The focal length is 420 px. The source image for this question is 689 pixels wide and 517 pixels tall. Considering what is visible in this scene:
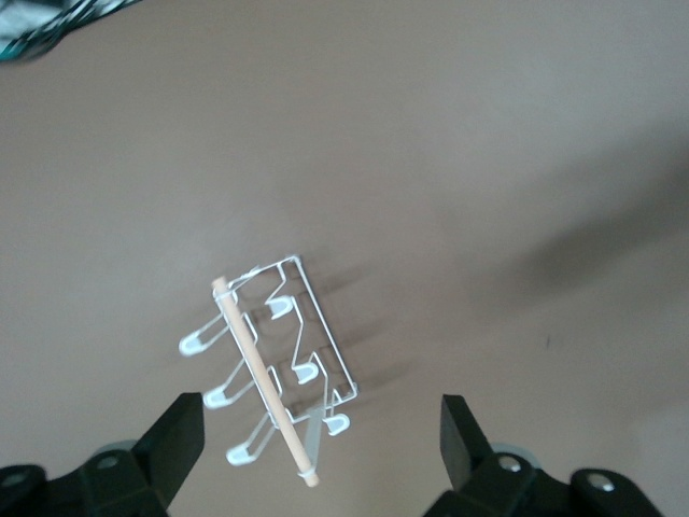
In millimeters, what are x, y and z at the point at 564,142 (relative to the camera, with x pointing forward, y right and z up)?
(595, 311, 173)

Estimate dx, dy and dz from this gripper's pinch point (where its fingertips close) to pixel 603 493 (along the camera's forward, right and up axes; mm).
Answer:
(-71, 68, 10)

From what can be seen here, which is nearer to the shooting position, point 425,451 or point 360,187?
point 360,187

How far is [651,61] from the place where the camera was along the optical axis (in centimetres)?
58.6

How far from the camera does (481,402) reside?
0.63 meters

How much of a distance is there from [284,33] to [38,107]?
36.1 centimetres

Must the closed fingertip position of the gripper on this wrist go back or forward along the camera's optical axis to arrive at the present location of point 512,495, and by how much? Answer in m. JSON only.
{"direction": "back", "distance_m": 0.070}

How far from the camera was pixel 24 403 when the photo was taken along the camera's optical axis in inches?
24.45

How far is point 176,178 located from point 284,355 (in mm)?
301

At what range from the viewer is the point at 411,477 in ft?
2.10

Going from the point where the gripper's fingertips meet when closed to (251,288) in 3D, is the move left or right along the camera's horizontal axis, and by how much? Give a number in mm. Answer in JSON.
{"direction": "left", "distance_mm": 130}

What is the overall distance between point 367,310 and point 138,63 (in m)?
0.48

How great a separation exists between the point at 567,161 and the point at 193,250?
1.825 ft

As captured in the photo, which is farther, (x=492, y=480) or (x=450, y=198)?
(x=450, y=198)

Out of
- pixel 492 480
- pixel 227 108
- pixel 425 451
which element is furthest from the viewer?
pixel 425 451

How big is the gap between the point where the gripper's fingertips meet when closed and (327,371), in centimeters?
46.8

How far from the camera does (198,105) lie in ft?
1.91

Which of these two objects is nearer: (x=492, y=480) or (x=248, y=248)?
(x=492, y=480)

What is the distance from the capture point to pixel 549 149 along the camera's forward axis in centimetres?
59.6

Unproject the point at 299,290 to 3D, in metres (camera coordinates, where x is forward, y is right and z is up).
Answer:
(0.608, -0.070, -0.039)

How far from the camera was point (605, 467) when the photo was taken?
25.35 inches

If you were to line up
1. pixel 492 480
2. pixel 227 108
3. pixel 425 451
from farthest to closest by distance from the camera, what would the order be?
pixel 425 451 > pixel 227 108 > pixel 492 480

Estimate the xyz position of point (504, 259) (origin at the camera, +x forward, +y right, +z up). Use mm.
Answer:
(610, 229, 6)

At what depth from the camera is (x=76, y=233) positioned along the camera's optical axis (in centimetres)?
59.8

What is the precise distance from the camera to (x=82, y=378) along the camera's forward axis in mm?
619

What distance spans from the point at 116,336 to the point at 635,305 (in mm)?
775

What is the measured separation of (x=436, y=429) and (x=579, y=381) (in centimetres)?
22.9
